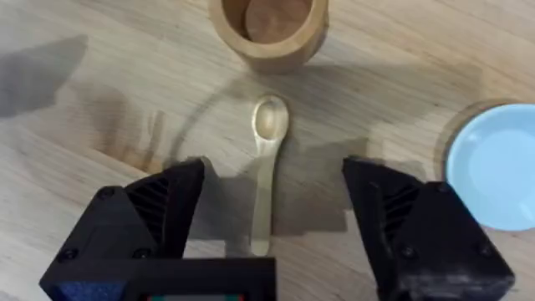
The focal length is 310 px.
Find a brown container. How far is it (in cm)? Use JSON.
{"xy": [272, 29], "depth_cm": 20.1}
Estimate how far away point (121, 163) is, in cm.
22.0
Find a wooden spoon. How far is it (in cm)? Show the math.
Pixel: (270, 115)
Opposite edges: (268, 249), (271, 95)
Size in the image = √((271 - 268)² + (249 - 95)²) = 154 px
Physical size ≈ 10.7 cm
Distance = focal length · physical size / size in the image = 310 · 10.7 / 154 = 21.5 cm
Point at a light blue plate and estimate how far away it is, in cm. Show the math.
Pixel: (491, 155)
Opposite edges: (490, 109), (490, 227)
Size in the image = 227 - 109 = 118 px
Physical size ≈ 7.4 cm
Distance = focal length · physical size / size in the image = 310 · 7.4 / 118 = 19.4 cm
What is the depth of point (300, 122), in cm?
20.6
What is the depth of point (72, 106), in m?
0.219
